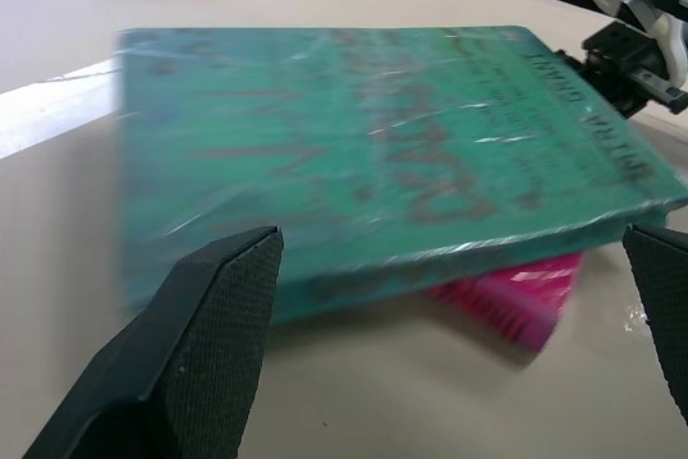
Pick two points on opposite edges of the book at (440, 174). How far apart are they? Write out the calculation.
Real size ≈ 24.0 cm
Edges: (120, 177), (674, 173)
Size in pixels = √((674 − 120)² + (177 − 173)²) = 554 px
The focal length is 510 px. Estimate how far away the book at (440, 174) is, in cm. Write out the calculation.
Distance = focal length × real size ÷ size in pixels = 510 × 24.0 ÷ 554 = 22.1 cm
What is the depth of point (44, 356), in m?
0.167
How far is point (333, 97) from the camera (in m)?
0.243
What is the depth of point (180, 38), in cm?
26.5
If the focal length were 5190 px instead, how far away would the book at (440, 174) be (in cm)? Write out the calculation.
Distance = focal length × real size ÷ size in pixels = 5190 × 24.0 ÷ 554 = 224.8 cm
